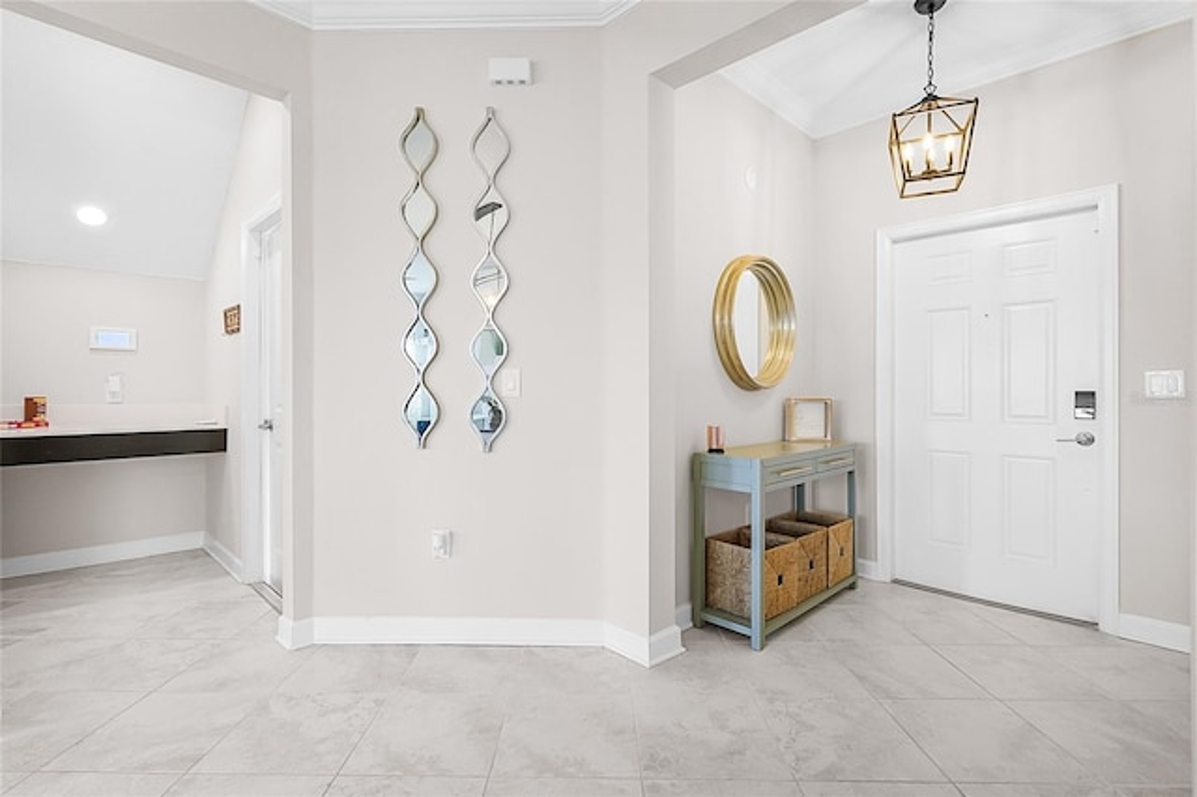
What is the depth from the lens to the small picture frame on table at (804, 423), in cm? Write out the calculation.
Opposite edges: (783, 420), (831, 420)
True size across the view: about 29.0 cm
Apparent size = 831 - 783 = 48 px
Focal length: about 580 px
Depth = focal length * true size / apparent size = 580 * 29.0 / 48 = 350.4 cm
